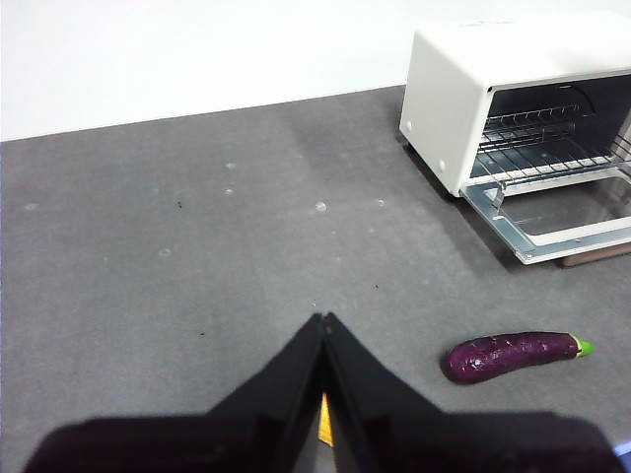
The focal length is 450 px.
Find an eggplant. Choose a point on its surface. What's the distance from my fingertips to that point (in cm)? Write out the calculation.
Where the fingertips would meet: pixel (326, 344), depth ≈ 12.3 cm
Eggplant: pixel (483, 359), depth ≈ 45.2 cm
Ahead = object depth - fingertip depth = 45.2 - 12.3 = 32.9 cm
Right of the fingertips ≈ 16.1 cm
Down from the fingertips ≈ 9.3 cm
Straight-line distance = √(ahead² + right² + down²) = √(32.9² + 16.1² + 9.3²) = 37.8 cm
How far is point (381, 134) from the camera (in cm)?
83.0
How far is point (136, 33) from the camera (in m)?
0.75
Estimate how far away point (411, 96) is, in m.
0.72
